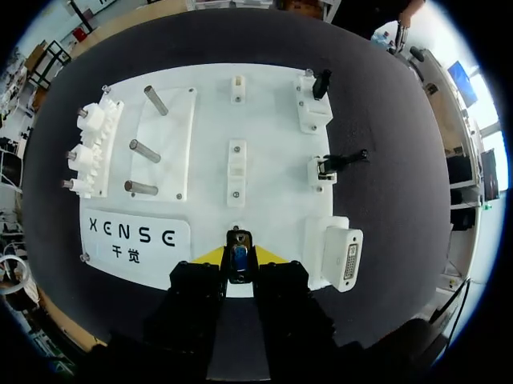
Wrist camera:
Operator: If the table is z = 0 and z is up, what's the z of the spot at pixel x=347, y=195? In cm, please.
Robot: around 0.0 centimetres
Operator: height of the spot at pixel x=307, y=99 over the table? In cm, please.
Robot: around 2.7 centimetres
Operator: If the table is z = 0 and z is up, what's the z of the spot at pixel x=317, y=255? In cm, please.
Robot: around 3.3 centimetres
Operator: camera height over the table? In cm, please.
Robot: around 15.5 centimetres
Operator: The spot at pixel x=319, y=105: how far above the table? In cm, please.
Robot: around 2.8 centimetres
